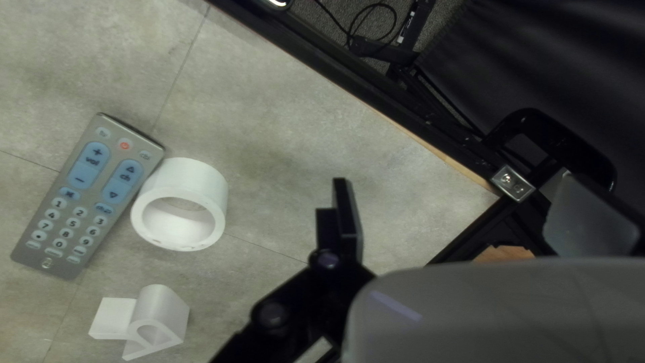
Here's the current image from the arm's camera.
[INFO] 3D distance between the spot at 38,157 and the dark table-edge rail seen at 376,101: 25.2 centimetres
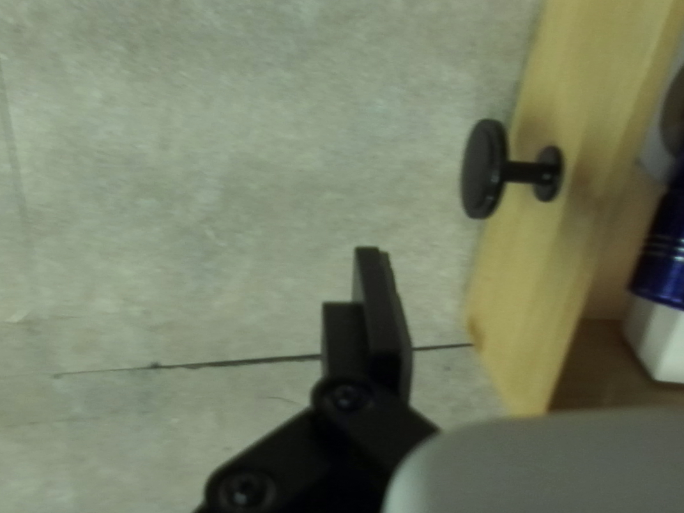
[INFO] 3D distance between the spot at 488,176 and the drawer seen at 583,138: 2.8 centimetres
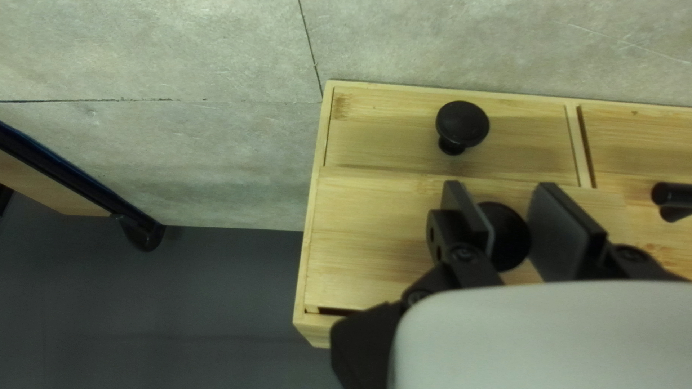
[INFO] 3D distance between the drawer seen at 374,237 and the round black knob seen at 507,237: 6.0 centimetres
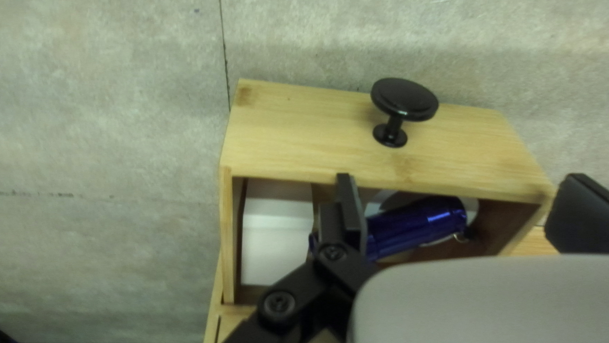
[INFO] 3D distance between the glossy blue cylinder seen at 416,227 and the open pale-wood drawer seen at 302,134: 8.3 centimetres
